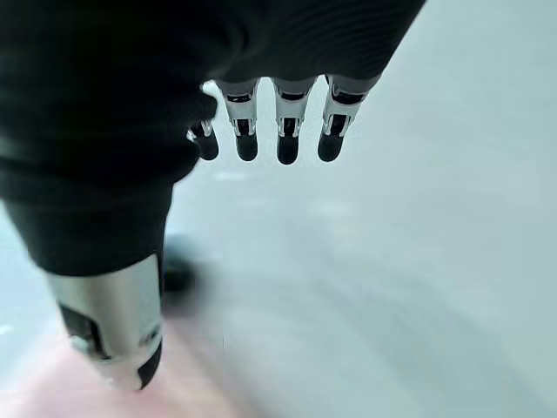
Prompt: Estimate how far from the lens the surface at (x=391, y=185) is. A rough figure will do.
Response: 285 millimeters

Prompt: Estimate depth: the surface at (x=345, y=290). A rough figure will do.
Response: 269 millimeters

Prompt: Estimate the true distance between the surface at (x=391, y=185) and the surface at (x=110, y=309). A rough figure will do.
Response: 279 millimeters

Prompt: Using depth, how far is the surface at (x=389, y=255) from the surface at (x=421, y=209)? A rough figure will do.
Response: 58 millimeters

